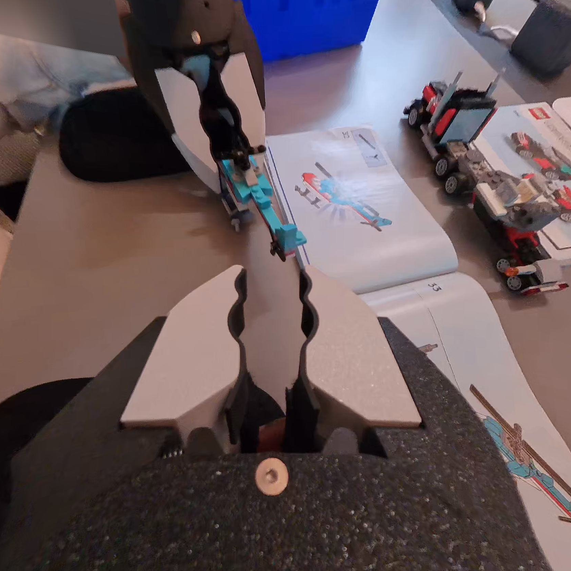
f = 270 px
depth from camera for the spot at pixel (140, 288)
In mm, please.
209
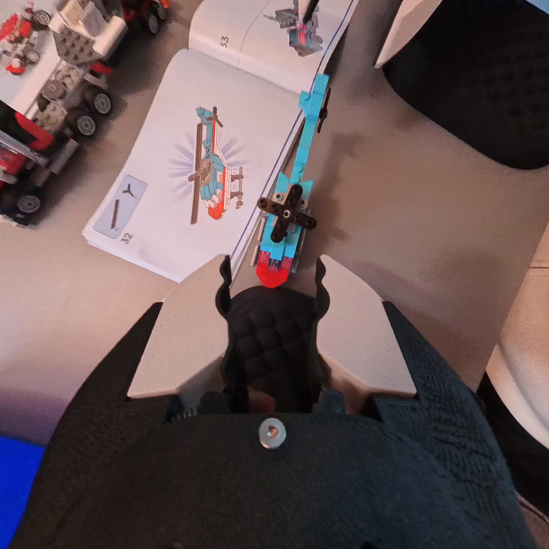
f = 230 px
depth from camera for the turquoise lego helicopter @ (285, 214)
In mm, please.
148
